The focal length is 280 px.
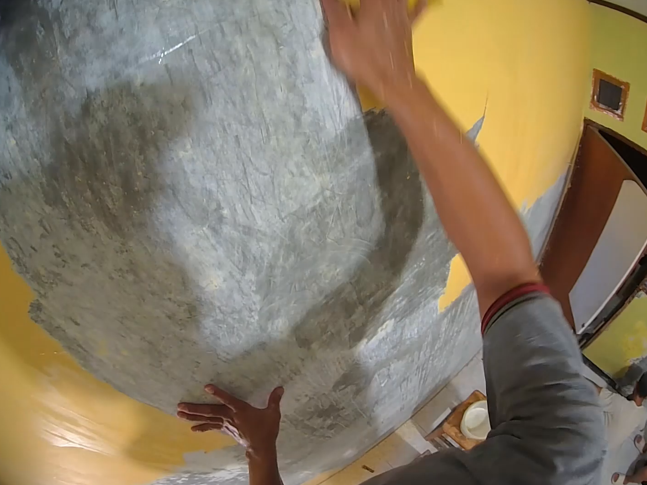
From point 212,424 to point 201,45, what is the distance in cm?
50.9

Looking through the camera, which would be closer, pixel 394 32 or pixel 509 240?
pixel 394 32

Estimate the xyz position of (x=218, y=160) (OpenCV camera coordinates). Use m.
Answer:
(-0.090, -0.070, 0.221)

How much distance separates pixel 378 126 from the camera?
0.29 m

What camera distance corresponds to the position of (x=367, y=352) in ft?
1.90

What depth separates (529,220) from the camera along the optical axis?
36.16 inches

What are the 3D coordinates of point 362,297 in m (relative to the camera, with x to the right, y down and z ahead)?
(0.063, 0.090, 0.452)

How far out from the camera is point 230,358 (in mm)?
345

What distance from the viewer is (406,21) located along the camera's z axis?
0.673 ft

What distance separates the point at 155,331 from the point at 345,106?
31.2 centimetres

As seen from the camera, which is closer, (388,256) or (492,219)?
(492,219)

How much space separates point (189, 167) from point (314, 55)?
0.486 feet

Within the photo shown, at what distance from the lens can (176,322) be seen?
27.0cm

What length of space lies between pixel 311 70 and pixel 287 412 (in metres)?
0.62

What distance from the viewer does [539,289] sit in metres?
0.22

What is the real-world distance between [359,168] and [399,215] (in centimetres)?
12.0

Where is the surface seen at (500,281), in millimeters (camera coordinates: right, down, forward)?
(188, 41, 254)

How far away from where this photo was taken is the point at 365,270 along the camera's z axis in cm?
41.8

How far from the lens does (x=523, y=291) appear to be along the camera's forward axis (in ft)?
0.74

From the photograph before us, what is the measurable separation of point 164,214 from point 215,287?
101mm

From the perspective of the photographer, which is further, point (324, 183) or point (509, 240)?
point (324, 183)

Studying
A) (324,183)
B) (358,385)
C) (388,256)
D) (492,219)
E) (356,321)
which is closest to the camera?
(492,219)

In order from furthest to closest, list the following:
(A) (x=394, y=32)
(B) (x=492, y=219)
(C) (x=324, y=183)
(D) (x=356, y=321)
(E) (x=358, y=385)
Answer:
1. (E) (x=358, y=385)
2. (D) (x=356, y=321)
3. (C) (x=324, y=183)
4. (B) (x=492, y=219)
5. (A) (x=394, y=32)
